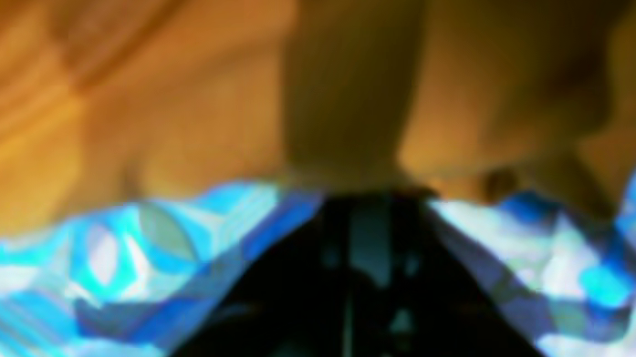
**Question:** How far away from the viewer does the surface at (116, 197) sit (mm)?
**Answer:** 124

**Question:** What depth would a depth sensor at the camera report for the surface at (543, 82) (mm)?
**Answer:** 105

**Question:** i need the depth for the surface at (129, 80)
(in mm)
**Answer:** 117

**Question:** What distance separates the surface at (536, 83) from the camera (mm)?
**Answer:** 105

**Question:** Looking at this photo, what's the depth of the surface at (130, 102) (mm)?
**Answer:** 117

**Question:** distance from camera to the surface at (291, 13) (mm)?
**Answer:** 112

